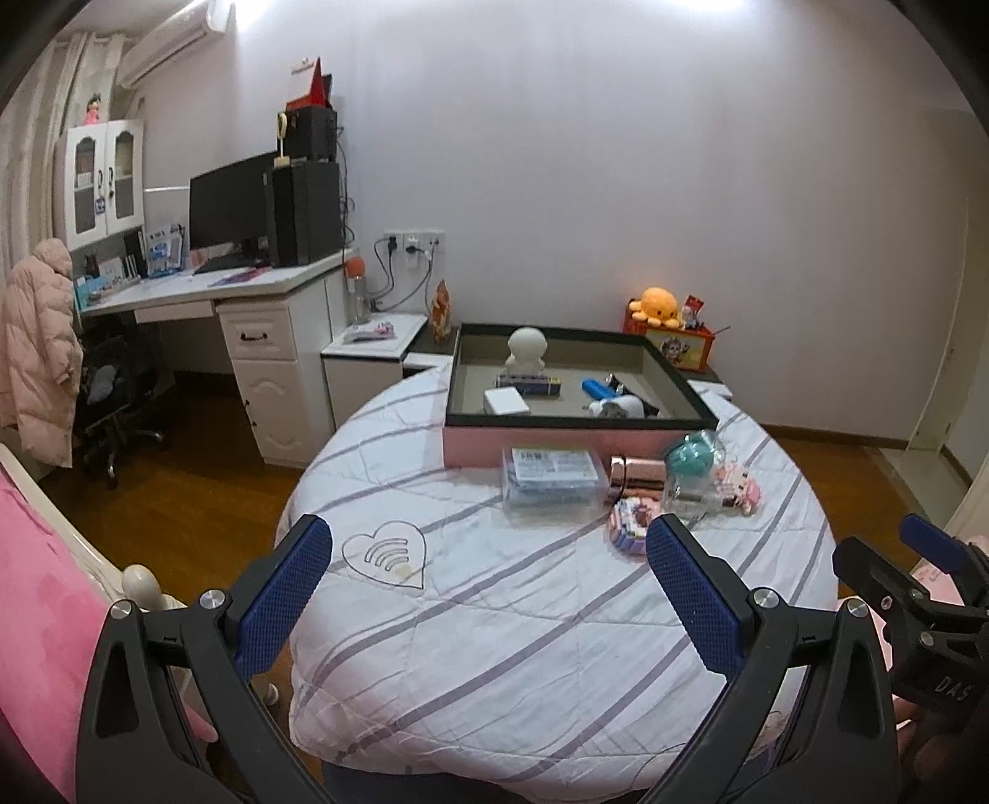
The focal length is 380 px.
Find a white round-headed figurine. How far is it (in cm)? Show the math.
Position in the image: (526, 344)
Opposite edges: (524, 374), (529, 327)
Apparent size = √((529 - 524)² + (374 - 327)²) = 47 px
Physical size ≈ 6.1 cm
Distance from the camera = focal length × physical size / apparent size = 380 × 6.1 / 47 = 49.3 cm
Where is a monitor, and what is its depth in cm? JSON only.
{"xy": [228, 210], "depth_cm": 115.7}
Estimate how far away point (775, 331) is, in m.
1.369
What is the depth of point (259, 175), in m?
1.085
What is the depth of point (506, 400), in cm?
41.6
